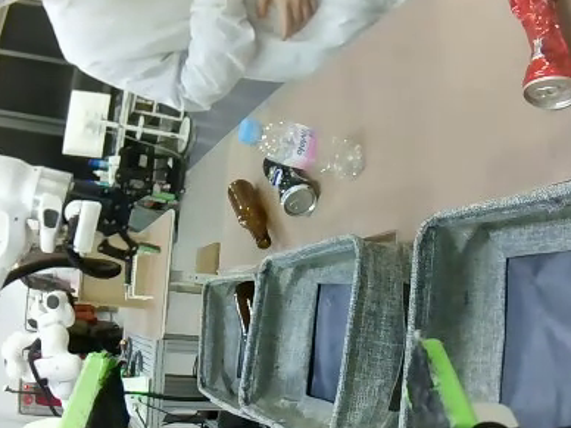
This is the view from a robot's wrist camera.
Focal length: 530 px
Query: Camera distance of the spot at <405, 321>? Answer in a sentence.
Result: The depth is 0.515 m.
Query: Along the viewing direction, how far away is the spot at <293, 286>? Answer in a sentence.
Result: It's roughly 0.780 m from the lens.
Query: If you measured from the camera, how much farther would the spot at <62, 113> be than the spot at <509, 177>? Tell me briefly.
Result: Roughly 4.622 m farther from the camera.
